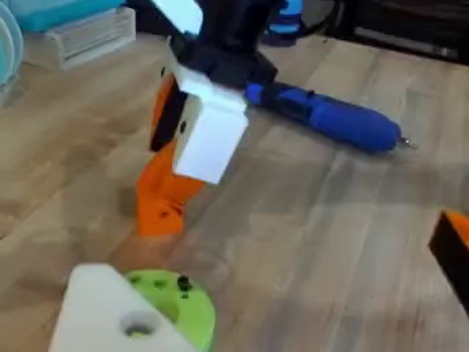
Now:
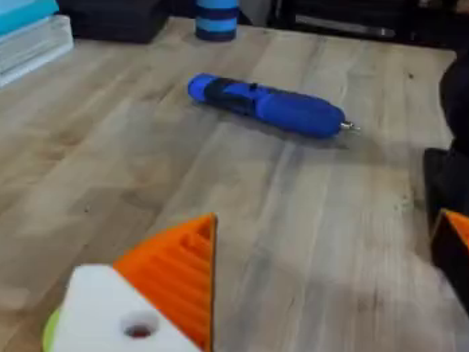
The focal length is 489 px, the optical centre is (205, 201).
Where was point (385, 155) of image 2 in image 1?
[438, 175]
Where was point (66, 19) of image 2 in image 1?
[132, 12]
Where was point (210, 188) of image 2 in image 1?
[257, 190]
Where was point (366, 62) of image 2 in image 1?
[427, 80]
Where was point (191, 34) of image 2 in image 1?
hidden
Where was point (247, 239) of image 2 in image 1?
[291, 244]
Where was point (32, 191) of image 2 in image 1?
[86, 174]
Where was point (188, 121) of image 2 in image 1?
hidden
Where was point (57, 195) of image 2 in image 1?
[108, 180]
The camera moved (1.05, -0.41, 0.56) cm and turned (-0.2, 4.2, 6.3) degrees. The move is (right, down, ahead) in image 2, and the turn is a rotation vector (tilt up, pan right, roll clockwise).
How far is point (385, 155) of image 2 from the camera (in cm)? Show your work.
In image 1: (438, 175)
Lens distortion: small
With the camera's turn undone = (438, 175) rotated by (0.2, -4.2, -6.3) degrees = (391, 151)
Shift in x = 391 − 385 = 6 px, too small to triangulate
Estimated depth ≈ 56.4 cm
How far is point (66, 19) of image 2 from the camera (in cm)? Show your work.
In image 1: (132, 12)
Lens distortion: small
With the camera's turn undone = (132, 12) rotated by (0.2, -4.2, -6.3) degrees = (74, 18)
Shift in x = 74 − 66 = 8 px, too small to triangulate
Estimated depth ≈ 78.5 cm
